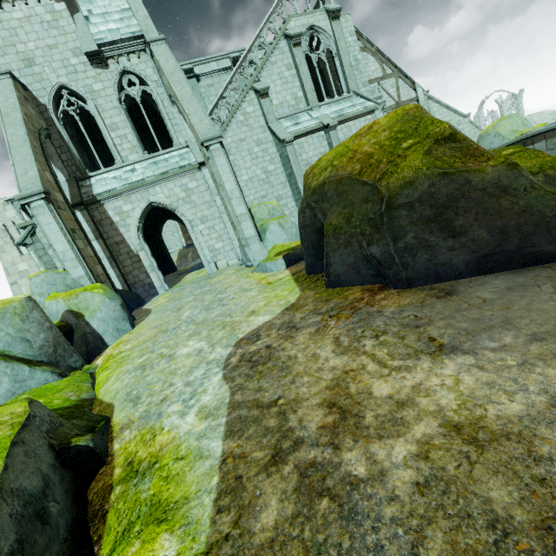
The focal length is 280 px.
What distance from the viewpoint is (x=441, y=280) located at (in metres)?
4.72

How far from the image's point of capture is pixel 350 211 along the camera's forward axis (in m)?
6.10

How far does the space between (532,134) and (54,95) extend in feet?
82.1

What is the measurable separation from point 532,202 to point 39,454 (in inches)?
296

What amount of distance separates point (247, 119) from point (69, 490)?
1876 centimetres

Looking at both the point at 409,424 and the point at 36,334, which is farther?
the point at 36,334

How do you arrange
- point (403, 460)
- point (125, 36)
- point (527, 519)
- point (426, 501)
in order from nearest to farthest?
point (527, 519), point (426, 501), point (403, 460), point (125, 36)

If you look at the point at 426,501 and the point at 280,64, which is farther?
the point at 280,64

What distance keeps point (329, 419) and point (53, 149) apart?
17.9 metres

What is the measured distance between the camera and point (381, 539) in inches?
70.4

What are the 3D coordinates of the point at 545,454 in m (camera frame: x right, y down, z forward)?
(1.82, 1.20, 1.89)

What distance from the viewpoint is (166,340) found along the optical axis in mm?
7305

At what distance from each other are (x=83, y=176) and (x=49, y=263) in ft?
16.4

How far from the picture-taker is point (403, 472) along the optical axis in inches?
83.5

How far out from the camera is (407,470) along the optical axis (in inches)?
83.5

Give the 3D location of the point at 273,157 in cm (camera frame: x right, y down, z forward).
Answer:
(-31, -785, 1814)

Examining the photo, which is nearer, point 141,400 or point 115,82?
point 141,400

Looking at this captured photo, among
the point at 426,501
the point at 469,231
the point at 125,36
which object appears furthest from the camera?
the point at 125,36

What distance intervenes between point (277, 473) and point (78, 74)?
64.0 ft

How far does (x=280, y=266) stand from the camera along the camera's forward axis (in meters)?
10.2

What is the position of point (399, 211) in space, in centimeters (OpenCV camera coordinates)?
(223, -122, 511)

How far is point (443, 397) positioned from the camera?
2.61m

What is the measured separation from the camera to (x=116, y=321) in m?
9.55
